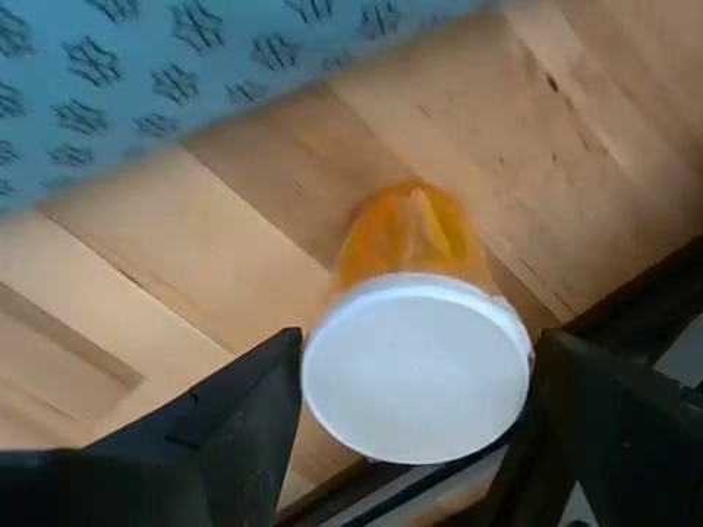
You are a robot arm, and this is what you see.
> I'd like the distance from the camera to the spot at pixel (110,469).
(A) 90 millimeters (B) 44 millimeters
(B) 44 millimeters
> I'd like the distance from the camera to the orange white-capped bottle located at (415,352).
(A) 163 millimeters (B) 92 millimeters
(B) 92 millimeters
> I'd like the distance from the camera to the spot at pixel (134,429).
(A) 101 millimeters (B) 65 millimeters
(B) 65 millimeters
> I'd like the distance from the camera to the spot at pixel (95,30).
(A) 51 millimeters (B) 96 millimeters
(B) 96 millimeters
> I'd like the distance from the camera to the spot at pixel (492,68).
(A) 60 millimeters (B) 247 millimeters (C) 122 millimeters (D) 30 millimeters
(C) 122 millimeters
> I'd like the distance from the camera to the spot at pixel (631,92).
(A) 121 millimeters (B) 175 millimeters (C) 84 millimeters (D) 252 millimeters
(A) 121 millimeters
